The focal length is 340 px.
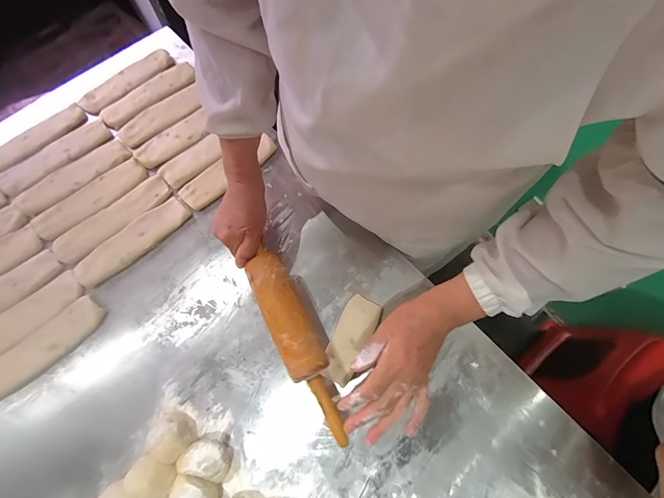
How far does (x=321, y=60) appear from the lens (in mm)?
215

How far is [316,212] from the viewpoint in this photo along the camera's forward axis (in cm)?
57.8

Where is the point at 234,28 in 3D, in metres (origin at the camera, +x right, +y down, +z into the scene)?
(-0.101, -0.230, 0.352)

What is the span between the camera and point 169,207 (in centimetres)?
56.6

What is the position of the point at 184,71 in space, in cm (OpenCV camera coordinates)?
(-28.3, -34.0, 65.0)

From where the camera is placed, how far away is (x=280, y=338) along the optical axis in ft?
1.392

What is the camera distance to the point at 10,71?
3.355ft

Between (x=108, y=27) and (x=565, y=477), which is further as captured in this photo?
(x=108, y=27)

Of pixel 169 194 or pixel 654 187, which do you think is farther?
pixel 169 194

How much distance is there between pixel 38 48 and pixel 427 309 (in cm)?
145.2

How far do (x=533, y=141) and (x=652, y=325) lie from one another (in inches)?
40.20

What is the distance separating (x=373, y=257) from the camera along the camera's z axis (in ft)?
1.847

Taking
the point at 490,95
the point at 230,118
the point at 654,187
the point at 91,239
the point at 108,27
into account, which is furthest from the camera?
the point at 108,27

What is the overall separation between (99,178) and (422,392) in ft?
1.992

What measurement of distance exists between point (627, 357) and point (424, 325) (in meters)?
0.828

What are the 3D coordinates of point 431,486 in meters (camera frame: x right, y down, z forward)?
(0.133, 0.320, 0.455)

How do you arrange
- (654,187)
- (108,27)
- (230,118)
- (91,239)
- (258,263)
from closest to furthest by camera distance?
(654,187) < (230,118) < (258,263) < (91,239) < (108,27)

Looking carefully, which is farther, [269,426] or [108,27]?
[108,27]

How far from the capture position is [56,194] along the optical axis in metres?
0.568

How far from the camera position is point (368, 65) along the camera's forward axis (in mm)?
197

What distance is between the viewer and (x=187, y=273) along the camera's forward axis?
1.767 feet

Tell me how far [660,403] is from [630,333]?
31.2 cm

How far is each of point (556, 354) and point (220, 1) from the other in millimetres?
1200
